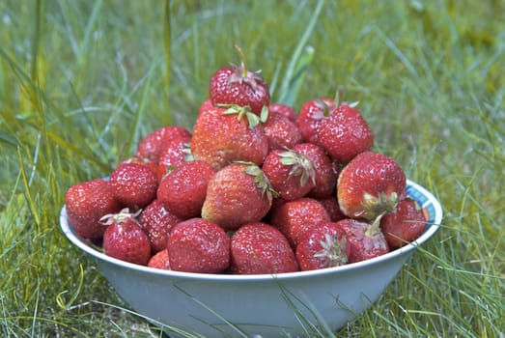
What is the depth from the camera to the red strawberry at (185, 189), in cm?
55.6
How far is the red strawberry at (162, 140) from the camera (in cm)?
62.6
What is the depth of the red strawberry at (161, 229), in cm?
56.6
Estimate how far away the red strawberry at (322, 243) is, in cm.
53.0
